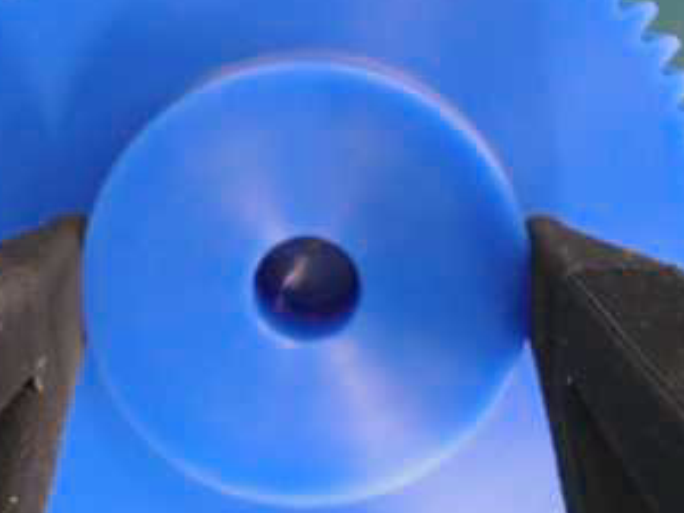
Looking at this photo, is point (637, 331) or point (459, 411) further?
point (459, 411)

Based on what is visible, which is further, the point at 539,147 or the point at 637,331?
the point at 539,147

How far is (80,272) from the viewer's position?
15.0 centimetres

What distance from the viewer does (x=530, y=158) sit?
0.159 m

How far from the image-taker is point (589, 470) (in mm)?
134

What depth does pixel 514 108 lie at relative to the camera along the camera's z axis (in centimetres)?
15.7

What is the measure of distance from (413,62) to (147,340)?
4.1 cm

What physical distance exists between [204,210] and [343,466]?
32 mm

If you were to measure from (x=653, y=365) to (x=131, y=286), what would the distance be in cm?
6.0

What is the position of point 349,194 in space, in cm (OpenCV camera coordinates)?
(0.1, -0.6, 14.9)

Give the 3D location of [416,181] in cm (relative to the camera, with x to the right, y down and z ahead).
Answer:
(0.8, -0.8, 14.8)

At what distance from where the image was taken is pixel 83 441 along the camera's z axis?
163mm

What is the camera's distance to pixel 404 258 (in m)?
0.151

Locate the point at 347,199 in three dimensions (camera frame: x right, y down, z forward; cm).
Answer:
(0.1, -0.6, 14.9)

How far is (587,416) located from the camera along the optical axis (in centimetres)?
13.4

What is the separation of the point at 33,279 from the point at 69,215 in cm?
2.4

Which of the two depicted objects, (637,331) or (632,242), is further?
(632,242)

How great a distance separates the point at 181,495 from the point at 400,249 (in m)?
0.040

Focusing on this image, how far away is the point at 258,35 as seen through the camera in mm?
155

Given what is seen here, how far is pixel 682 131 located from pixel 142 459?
0.070m

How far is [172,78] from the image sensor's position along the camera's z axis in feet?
0.512
